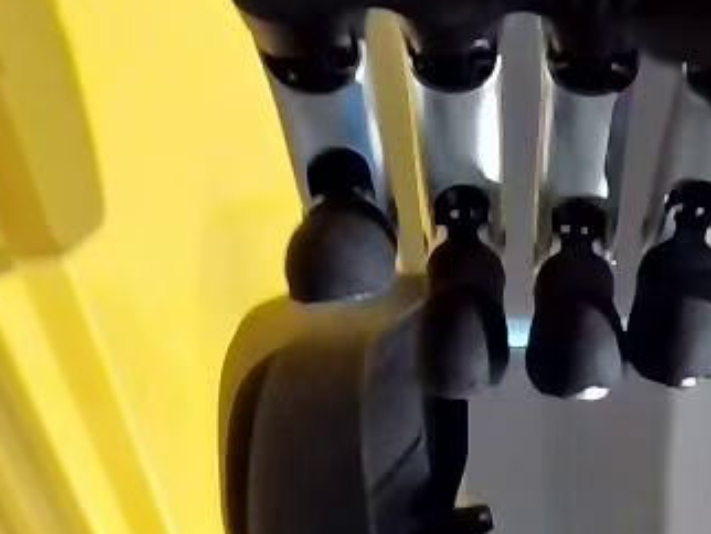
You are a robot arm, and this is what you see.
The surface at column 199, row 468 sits 214 millimetres from the camera.
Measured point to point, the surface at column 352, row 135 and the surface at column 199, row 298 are 116 millimetres apart.
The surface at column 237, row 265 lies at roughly 252 millimetres from the camera.
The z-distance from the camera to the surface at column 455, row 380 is 115 millimetres.
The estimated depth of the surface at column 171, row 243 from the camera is 214 millimetres.
